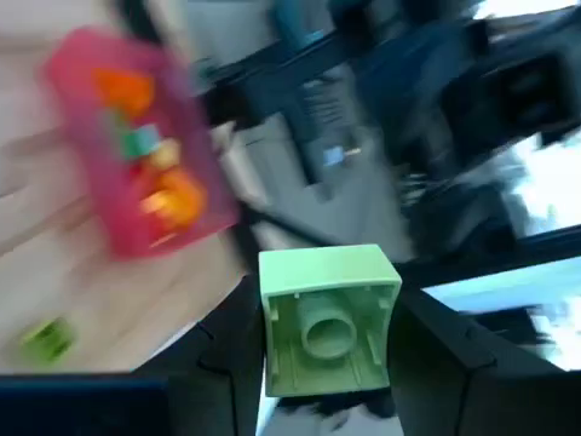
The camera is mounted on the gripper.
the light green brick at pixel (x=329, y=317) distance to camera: 9.0 cm
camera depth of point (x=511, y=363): 6.0 cm
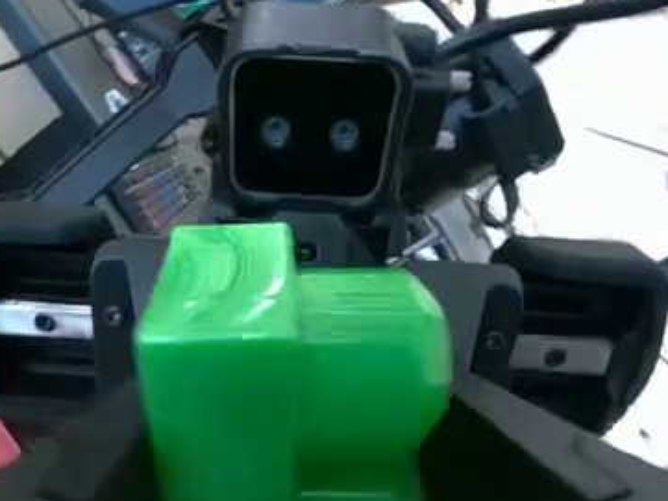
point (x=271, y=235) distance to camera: 9.2 cm
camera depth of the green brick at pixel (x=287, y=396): 7.3 cm
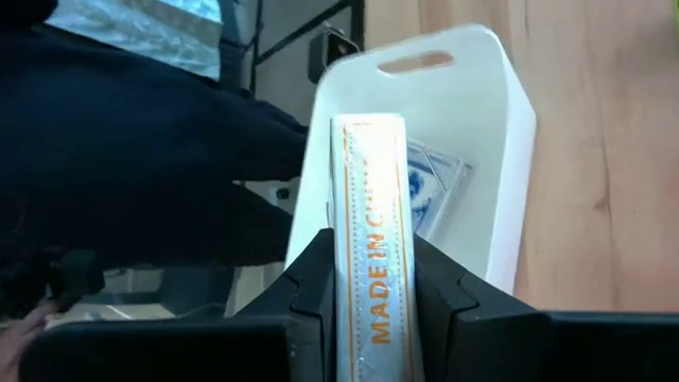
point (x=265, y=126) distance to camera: 86.7 cm
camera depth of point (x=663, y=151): 17.8 cm
